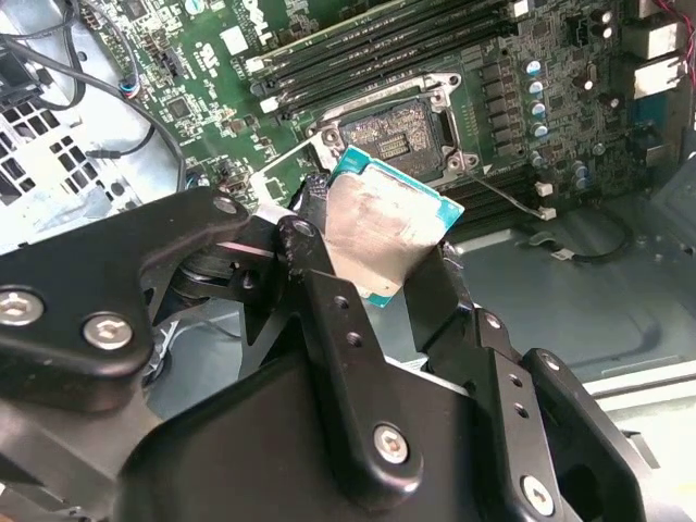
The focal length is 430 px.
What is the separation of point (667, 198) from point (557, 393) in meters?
0.210

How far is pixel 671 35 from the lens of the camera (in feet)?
0.724

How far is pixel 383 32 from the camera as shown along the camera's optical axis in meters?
0.247

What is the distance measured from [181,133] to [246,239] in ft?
0.697

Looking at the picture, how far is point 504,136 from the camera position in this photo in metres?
0.277

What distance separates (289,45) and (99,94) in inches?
5.39

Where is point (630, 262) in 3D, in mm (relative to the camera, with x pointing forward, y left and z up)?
(260, -173, -2)

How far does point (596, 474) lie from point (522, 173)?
0.245 metres

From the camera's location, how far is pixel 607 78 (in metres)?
0.259

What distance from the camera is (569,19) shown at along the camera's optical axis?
0.790 feet

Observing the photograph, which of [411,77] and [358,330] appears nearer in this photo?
[358,330]

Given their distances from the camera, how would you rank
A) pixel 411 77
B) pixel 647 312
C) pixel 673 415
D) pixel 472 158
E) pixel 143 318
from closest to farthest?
pixel 143 318 < pixel 673 415 < pixel 647 312 < pixel 411 77 < pixel 472 158

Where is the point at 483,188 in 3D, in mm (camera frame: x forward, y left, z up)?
(304, -97, 50)

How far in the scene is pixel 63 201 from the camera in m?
0.270

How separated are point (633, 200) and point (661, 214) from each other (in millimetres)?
49

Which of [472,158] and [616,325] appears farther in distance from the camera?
[472,158]

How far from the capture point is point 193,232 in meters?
0.089

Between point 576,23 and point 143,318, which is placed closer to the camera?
point 143,318

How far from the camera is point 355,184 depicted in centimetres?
13.8

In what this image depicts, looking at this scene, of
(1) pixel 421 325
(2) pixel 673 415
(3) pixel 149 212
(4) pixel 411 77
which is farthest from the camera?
(4) pixel 411 77

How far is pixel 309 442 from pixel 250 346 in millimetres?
46

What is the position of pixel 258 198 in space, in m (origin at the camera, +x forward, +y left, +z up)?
(0.313, 0.063, 0.044)

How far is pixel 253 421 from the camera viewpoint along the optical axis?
64mm
